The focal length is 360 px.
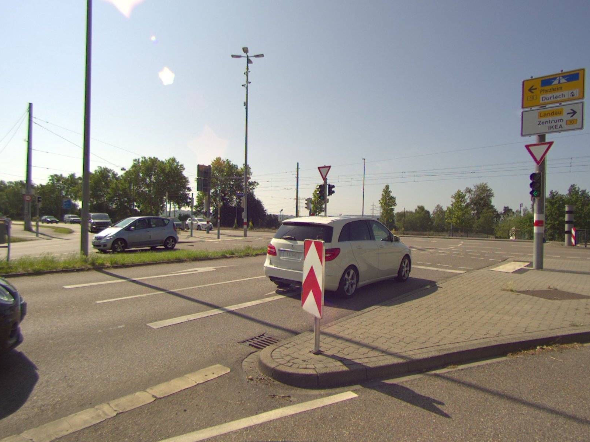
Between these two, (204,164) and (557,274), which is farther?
(204,164)

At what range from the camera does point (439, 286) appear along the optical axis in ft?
25.1

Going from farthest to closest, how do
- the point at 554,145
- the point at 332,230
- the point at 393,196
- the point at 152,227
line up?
the point at 393,196, the point at 152,227, the point at 554,145, the point at 332,230

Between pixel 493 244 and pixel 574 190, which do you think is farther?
pixel 574 190

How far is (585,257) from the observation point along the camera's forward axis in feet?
47.6

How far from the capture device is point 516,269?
37.9ft

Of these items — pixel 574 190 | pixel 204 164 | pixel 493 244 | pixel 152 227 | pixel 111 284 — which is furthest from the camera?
pixel 574 190

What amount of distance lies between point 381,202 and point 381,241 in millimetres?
55537

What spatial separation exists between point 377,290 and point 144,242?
12.6 m

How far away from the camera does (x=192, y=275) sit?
28.5ft

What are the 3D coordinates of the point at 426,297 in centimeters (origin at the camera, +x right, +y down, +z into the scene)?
(233, 130, 655)

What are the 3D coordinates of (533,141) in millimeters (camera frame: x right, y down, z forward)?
(8087, -2615, 12789)

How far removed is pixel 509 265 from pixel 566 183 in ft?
245

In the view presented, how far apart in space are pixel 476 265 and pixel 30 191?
3883 centimetres

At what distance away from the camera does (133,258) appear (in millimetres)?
10412

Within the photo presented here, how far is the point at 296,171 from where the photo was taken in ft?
226

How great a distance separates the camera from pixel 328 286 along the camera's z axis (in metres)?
6.53

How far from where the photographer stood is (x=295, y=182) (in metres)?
68.8

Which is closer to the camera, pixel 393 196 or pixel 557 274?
pixel 557 274

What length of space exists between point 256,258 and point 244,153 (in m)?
18.1

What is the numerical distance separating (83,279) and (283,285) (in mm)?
4495

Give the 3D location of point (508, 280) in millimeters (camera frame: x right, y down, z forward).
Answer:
(4575, 1228, 8027)

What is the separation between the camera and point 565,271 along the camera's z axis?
11.2 metres
